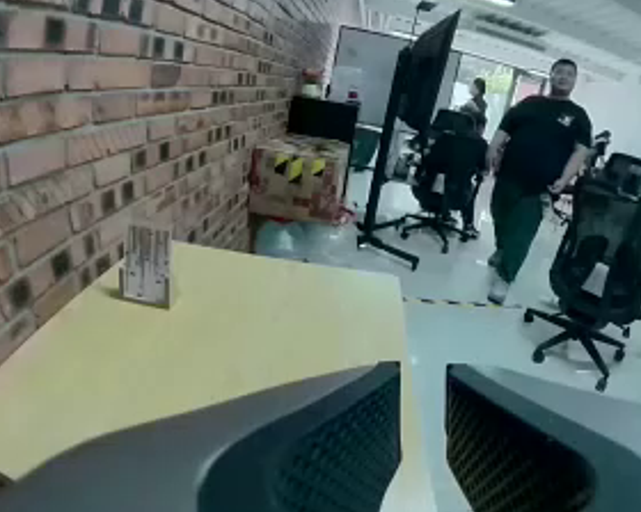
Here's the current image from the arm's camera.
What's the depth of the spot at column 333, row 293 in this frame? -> 0.74 m.
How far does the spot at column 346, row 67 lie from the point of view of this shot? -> 2.65 m.
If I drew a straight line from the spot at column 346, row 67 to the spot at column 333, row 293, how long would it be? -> 2.53 m.
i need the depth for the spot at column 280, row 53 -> 1.53 m.
